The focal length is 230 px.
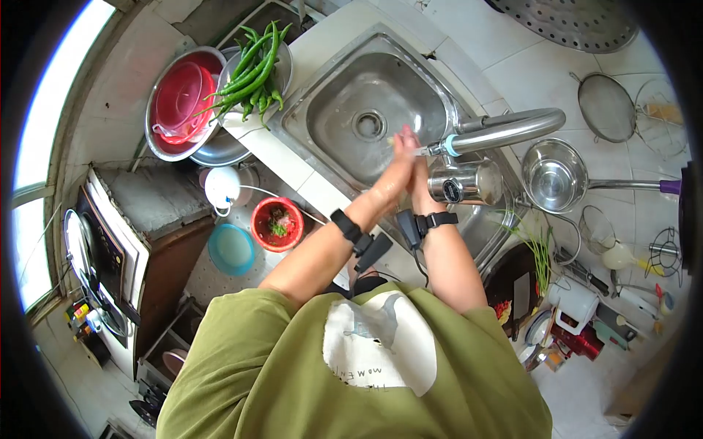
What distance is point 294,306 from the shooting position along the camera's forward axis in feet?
0.907

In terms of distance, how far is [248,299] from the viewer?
256 millimetres

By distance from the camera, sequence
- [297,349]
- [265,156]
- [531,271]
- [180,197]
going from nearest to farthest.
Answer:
[297,349] < [265,156] < [531,271] < [180,197]

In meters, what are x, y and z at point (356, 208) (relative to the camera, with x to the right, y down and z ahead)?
(0.000, -0.017, 0.358)

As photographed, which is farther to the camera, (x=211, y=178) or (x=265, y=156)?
(x=211, y=178)

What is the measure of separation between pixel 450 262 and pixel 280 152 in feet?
1.353

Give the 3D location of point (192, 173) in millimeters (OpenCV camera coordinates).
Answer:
(-1036, -295, 1126)

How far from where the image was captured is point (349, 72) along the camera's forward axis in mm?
520

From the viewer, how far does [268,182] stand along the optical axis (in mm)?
1259

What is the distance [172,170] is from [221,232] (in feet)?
1.613

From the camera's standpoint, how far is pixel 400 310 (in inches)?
11.77

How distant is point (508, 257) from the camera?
1.938ft

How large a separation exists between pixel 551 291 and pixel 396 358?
1.030 meters

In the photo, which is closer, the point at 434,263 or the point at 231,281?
the point at 434,263

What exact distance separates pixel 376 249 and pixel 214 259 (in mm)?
1361

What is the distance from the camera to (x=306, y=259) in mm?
319

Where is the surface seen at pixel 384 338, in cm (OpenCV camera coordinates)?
(3.4, 14.3, 24.2)

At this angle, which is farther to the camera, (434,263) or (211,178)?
(211,178)

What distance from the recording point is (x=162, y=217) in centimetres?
68.9

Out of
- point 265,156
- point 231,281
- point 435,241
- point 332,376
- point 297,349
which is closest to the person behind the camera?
point 332,376

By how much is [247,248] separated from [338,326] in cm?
113.9

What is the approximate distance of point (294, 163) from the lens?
477 millimetres

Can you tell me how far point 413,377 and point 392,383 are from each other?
0.106 feet
